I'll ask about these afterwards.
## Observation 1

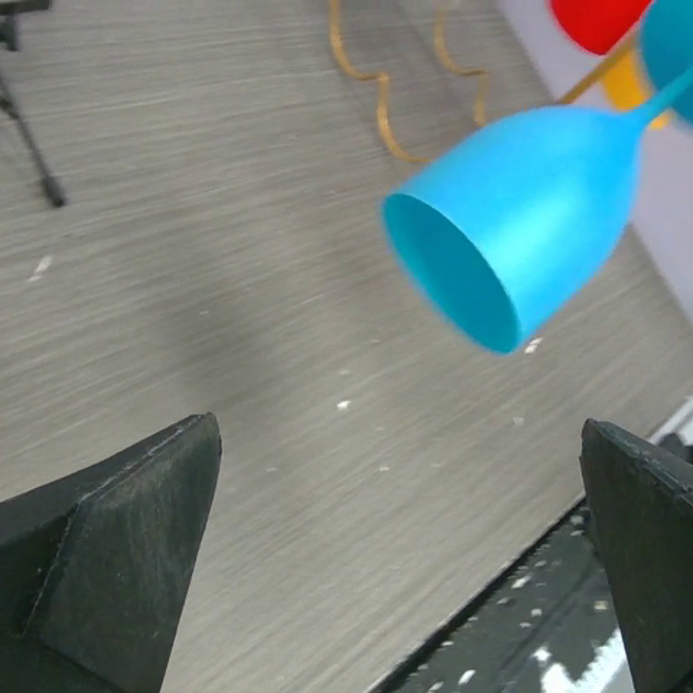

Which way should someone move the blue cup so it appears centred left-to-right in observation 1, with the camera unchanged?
left

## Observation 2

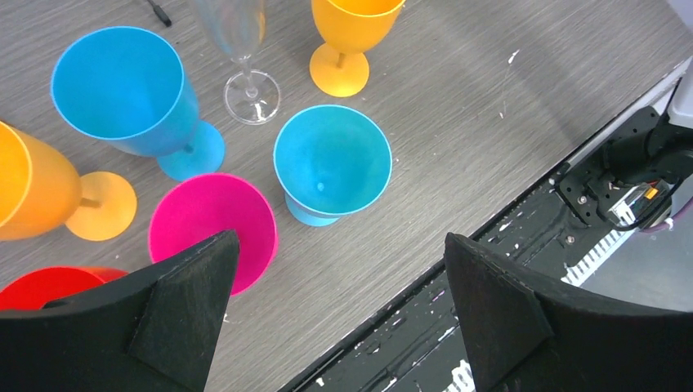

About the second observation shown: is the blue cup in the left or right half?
left

